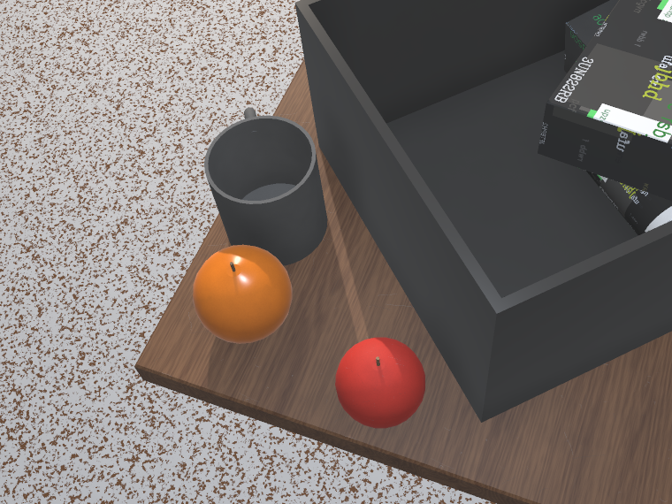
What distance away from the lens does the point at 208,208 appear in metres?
1.681

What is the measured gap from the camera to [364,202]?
2.306 feet

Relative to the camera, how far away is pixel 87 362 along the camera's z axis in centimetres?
152.2

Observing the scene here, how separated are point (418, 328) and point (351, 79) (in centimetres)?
20.6

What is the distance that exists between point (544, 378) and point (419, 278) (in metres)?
0.115

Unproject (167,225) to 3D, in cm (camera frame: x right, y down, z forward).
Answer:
(-32.8, -5.2, 166.8)

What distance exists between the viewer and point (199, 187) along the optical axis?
171.0 centimetres

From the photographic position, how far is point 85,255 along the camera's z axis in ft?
5.404

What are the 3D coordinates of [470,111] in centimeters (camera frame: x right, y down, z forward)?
(12.5, -13.0, 79.3)

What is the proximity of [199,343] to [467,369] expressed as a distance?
0.722 ft

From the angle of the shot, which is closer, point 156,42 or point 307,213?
point 307,213

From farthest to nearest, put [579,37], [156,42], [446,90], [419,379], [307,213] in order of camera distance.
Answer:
[156,42] > [446,90] > [579,37] > [307,213] > [419,379]

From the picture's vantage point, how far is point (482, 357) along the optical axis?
55.9 centimetres

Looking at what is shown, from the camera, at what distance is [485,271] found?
70.0 cm

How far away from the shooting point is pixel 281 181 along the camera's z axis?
76.4 centimetres

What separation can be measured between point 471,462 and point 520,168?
270 mm

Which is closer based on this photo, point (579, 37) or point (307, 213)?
point (307, 213)

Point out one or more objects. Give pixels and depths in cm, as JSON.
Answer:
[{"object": "mug", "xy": [266, 173], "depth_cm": 75.3}]
